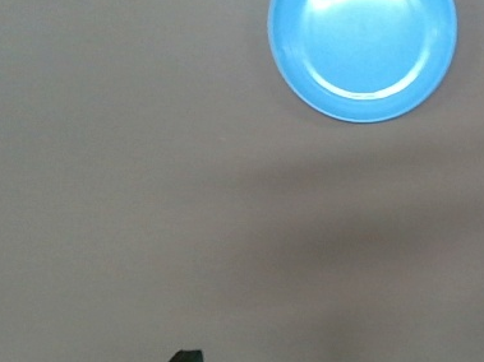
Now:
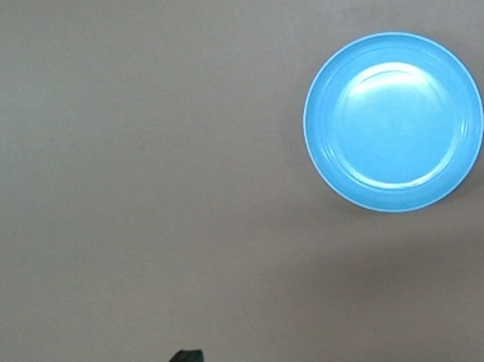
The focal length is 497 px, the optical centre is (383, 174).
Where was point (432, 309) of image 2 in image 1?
[392, 224]
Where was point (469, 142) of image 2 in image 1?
[439, 54]
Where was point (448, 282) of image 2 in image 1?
[410, 198]
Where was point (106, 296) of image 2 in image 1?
[50, 201]
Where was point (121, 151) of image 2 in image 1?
[67, 43]
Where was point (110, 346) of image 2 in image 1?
[54, 253]
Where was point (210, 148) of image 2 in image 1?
[166, 46]
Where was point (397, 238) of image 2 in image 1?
[361, 152]
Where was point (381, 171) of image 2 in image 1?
[348, 80]
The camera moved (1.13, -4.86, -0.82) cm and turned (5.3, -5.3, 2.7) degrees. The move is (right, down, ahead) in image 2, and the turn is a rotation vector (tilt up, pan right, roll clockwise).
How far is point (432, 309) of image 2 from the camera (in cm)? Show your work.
Match in image 1: (392, 224)
Lens distortion: small
With the camera's turn undone = (392, 224) rotated by (-5.3, 5.3, -2.7) degrees = (442, 270)
Parallax in y = 270 - 309 = -39 px
Pixels from centre = 270 - 174 = 96 px
Depth = (focal length * move down - pixels from centre * move ahead) / parallax = (497 * (-4.86) - 96 * (-0.82)) / (-39) = (-2415.42 - (-78.72)) / (-39) = -2336.7 / (-39) = 59.9 cm
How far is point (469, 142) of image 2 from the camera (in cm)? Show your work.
Match in image 1: (439, 54)
Lens distortion: small
With the camera's turn undone = (439, 54) rotated by (-5.3, 5.3, -2.7) degrees = (480, 97)
Parallax in y = 97 - 142 = -45 px
Pixels from centre = 97 - 174 = -77 px
Depth = (focal length * move down - pixels from centre * move ahead) / parallax = (497 * (-4.86) - (-77) * (-0.82)) / (-45) = (-2415.42 - 63.14) / (-45) = -2478.56 / (-45) = 55.1 cm
